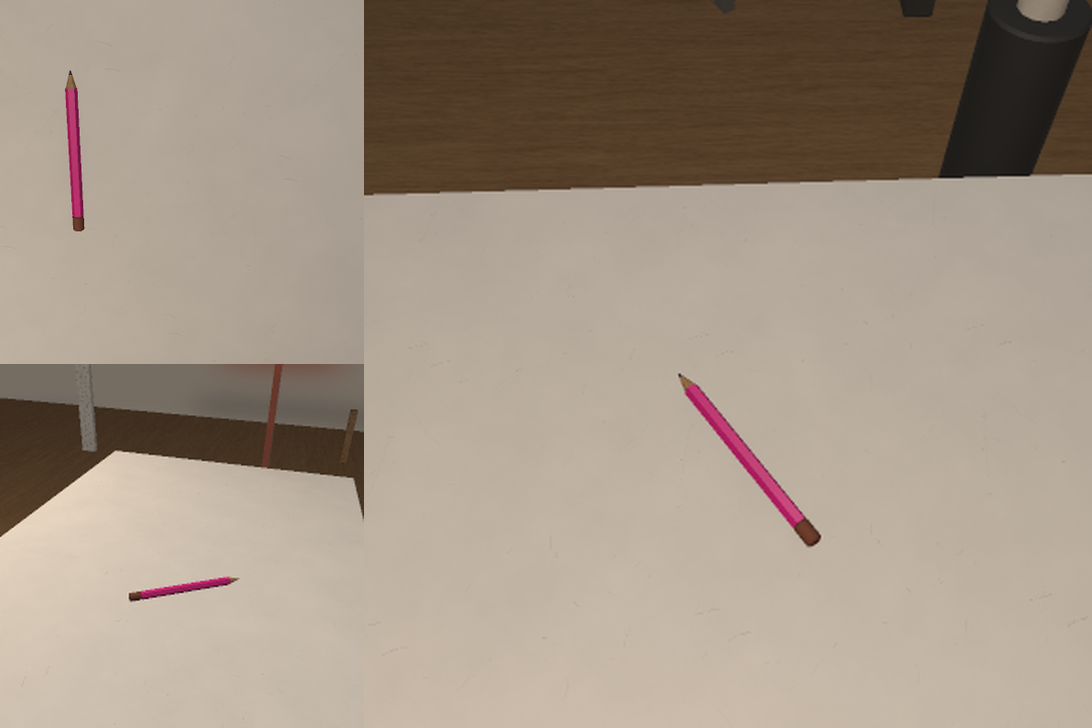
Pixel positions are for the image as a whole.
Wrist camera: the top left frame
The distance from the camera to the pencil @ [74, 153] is 40.2 centimetres.
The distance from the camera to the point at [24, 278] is 43.7 centimetres.
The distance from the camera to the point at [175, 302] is 47.1 centimetres.
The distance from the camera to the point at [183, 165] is 43.2 centimetres.
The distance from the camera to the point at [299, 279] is 48.6 centimetres.
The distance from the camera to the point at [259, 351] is 50.4 centimetres.
